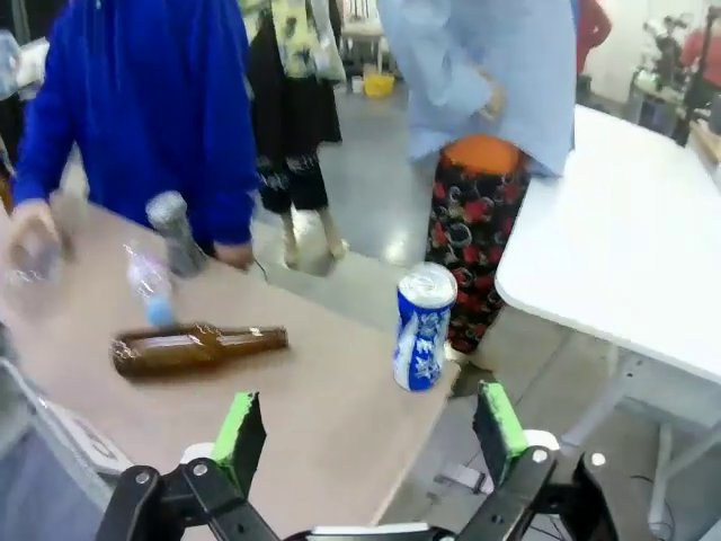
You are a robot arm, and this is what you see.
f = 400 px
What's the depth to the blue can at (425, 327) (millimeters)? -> 348 millimeters
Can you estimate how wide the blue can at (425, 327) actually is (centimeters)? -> 4.6 centimeters
